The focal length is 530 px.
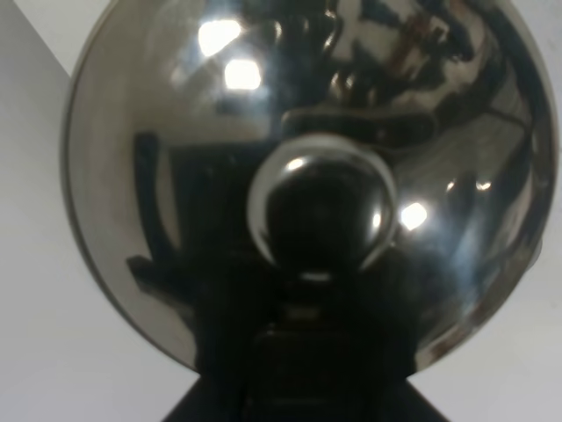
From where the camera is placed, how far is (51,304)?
0.361m

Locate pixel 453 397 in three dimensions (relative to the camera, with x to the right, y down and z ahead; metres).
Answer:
(0.128, 0.140, 0.411)

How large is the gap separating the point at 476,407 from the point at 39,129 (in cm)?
37.2

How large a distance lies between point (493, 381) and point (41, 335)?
325 mm

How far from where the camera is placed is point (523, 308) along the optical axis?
1.089 feet

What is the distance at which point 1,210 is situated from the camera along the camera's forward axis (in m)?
0.334

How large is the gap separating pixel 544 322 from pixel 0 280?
34.5cm

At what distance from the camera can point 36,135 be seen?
1.146 feet

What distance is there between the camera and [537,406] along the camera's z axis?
398 millimetres

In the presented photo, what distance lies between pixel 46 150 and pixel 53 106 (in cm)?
3.0

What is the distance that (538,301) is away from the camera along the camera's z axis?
0.320 m

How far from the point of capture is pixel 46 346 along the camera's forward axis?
0.361m

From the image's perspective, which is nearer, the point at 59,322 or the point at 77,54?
the point at 77,54

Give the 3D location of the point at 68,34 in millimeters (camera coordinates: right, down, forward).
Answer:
(-120, -99, 297)

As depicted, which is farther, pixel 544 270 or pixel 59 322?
pixel 59 322

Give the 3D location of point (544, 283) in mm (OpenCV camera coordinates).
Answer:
(147, 39, 306)

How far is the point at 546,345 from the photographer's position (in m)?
0.356

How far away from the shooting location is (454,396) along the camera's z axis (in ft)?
1.346

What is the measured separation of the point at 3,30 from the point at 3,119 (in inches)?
2.10

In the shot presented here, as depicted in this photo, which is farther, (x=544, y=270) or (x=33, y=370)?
(x=33, y=370)

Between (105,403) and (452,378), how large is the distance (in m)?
0.251
